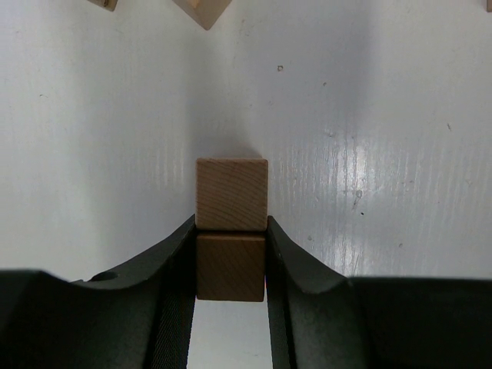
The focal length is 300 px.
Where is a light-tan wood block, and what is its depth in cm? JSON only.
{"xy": [231, 184], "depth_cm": 12.3}
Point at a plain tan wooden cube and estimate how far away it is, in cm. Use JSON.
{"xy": [205, 11], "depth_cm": 12.4}
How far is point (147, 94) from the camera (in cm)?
15.0
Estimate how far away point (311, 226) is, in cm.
16.0
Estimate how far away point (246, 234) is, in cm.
12.5
